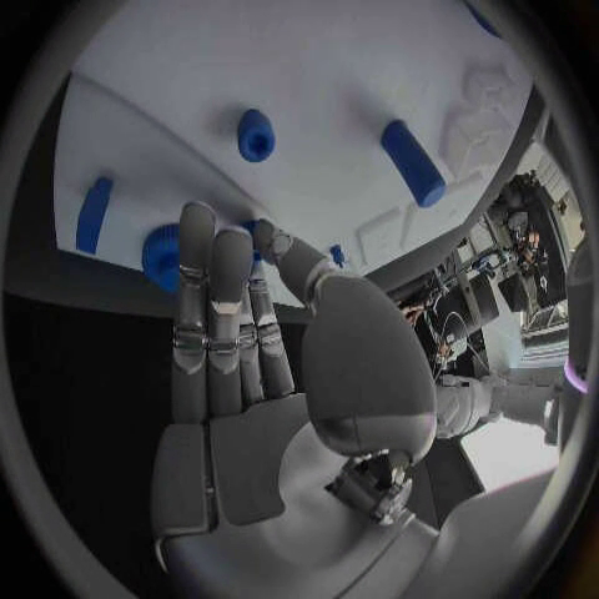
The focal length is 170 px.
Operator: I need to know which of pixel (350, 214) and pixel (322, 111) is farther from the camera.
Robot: Pixel (350, 214)
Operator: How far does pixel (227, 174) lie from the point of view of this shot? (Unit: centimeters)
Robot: Around 6.8cm
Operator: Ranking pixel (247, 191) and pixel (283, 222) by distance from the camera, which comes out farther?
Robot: Pixel (283, 222)
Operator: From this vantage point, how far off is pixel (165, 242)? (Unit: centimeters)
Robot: Around 8.4cm
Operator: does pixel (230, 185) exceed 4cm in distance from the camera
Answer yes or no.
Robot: Yes
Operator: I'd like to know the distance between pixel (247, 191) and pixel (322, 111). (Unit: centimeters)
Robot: Around 4.9cm
